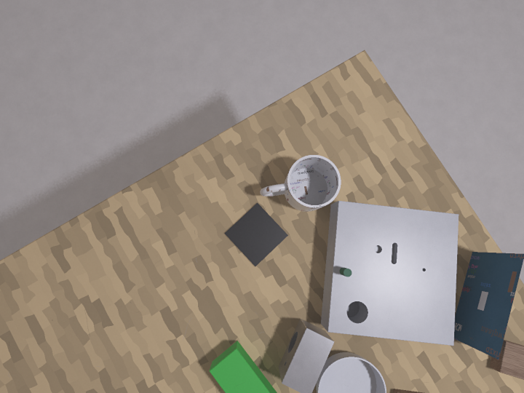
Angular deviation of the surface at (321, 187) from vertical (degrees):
90
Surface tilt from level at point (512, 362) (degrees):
0
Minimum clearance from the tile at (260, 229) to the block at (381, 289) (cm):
6
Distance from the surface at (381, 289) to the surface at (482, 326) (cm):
14
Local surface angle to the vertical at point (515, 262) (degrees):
0
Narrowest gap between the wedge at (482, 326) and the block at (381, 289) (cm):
2
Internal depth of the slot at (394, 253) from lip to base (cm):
1
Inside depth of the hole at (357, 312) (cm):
4
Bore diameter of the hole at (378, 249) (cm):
1
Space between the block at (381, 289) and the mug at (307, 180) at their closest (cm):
1
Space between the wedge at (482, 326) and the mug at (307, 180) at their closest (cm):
24
